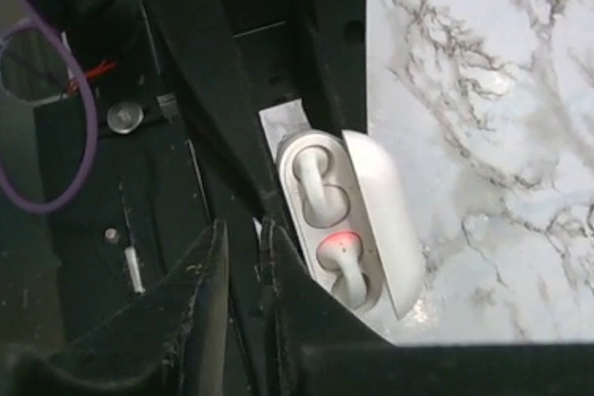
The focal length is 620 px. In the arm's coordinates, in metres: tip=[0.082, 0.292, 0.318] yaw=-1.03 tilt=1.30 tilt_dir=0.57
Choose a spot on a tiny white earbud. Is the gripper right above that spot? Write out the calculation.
Tiny white earbud: at (340, 254)
Where the gripper would land: (303, 366)
Error right in the picture ~ 0.024 m
Error up in the picture ~ 0.010 m
Picture right, in the arm's axes = (cos(yaw), sin(yaw)) = (cos(-1.03), sin(-1.03)) = (0.515, -0.857)
Picture up, in the arm's axes = (-sin(yaw), cos(yaw)) = (0.857, 0.515)
Move = error right * picture right + error up * picture up = 0.024 * (0.515, -0.857) + 0.010 * (0.857, 0.515) = (0.021, -0.015) m
Target = tip + move = (0.082, 0.292) + (0.021, -0.015) = (0.103, 0.277) m
Length of the move = sqrt(0.021**2 + (-0.015)**2) = 0.026 m
Lined up (within 0.02 m)? 0.026 >= 0.02, so no
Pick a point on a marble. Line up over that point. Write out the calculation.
Marble: at (572, 117)
Where the gripper would land: (303, 366)
Error right in the picture ~ 0.217 m
Error up in the picture ~ 0.180 m
Picture right, in the arm's axes = (cos(yaw), sin(yaw)) = (cos(-1.03), sin(-1.03)) = (0.515, -0.857)
Picture up, in the arm's axes = (-sin(yaw), cos(yaw)) = (0.857, 0.515)
Move = error right * picture right + error up * picture up = 0.217 * (0.515, -0.857) + 0.180 * (0.857, 0.515) = (0.266, -0.093) m
Target = tip + move = (0.082, 0.292) + (0.266, -0.093) = (0.348, 0.199) m
Length of the move = sqrt(0.266**2 + (-0.093)**2) = 0.282 m
Already lined up (within 0.02 m)? 0.282 >= 0.02, so no
